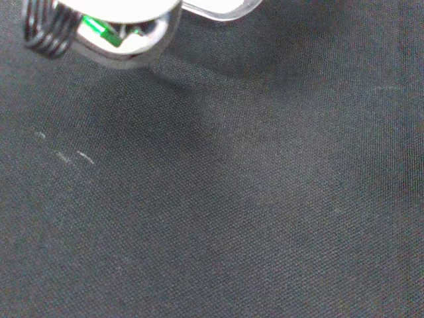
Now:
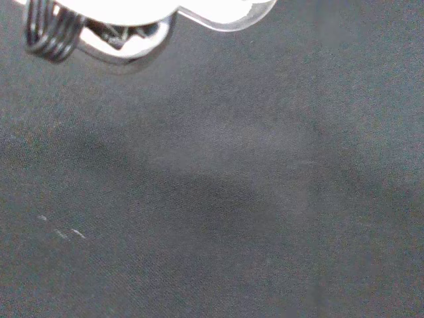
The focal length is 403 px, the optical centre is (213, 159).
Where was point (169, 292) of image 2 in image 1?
[200, 240]
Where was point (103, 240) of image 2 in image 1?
[117, 169]
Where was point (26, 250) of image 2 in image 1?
[18, 175]
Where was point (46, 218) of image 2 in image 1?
[44, 136]
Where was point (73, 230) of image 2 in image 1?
[79, 153]
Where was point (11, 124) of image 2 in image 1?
[10, 22]
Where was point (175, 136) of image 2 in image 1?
[216, 46]
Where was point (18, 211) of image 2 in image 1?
[11, 126]
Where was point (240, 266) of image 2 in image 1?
[296, 214]
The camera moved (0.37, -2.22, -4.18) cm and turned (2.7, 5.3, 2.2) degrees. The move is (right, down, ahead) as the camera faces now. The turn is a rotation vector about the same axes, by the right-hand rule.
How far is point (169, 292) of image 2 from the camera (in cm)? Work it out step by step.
Match in image 1: (200, 240)
Lens distortion: small
Without the rotation = (200, 240) rotated by (-2.7, -5.3, -2.2) degrees = (166, 262)
Disparity in y = 262 - 292 = -30 px
Pixels from centre = 262 - 159 = 103 px
Depth = (focal length · move down - pixels from centre · move ahead) / disparity = (403 · (-2.22) - 103 · (-4.18)) / (-30) = (-894.66 - (-430.54)) / (-30) = -464.12 / (-30) = 15.5 cm
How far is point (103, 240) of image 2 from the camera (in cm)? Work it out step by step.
Match in image 1: (117, 169)
Lens distortion: small
Without the rotation = (117, 169) rotated by (-2.7, -5.3, -2.2) degrees = (77, 193)
Disparity in y = 193 - 240 = -47 px
Pixels from centre = 193 - 159 = 34 px
Depth = (focal length · move down - pixels from centre · move ahead) / disparity = (403 · (-2.22) - 34 · (-4.18)) / (-47) = (-894.66 - (-142.12)) / (-47) = -752.54 / (-47) = 16.0 cm
